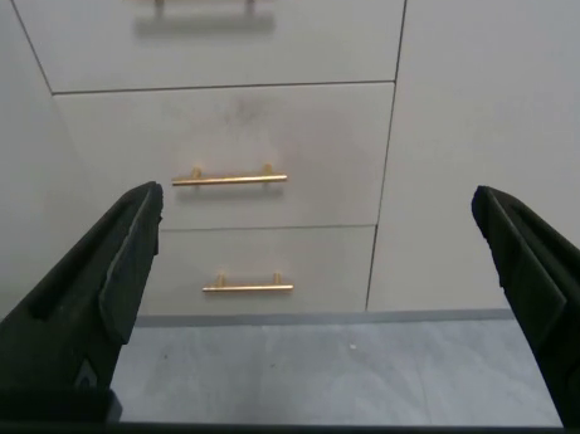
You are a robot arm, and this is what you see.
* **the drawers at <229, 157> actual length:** 41.1 centimeters
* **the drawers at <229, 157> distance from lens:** 56.6 centimeters
